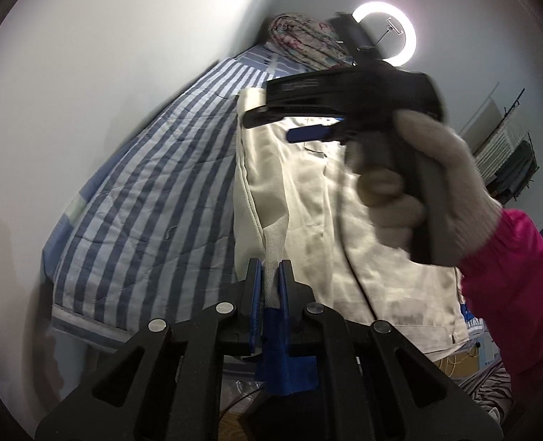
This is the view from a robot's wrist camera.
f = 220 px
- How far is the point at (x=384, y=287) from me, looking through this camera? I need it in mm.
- 263 millimeters
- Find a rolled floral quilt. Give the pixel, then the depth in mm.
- (x=303, y=44), 887 millimeters
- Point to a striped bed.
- (x=150, y=206)
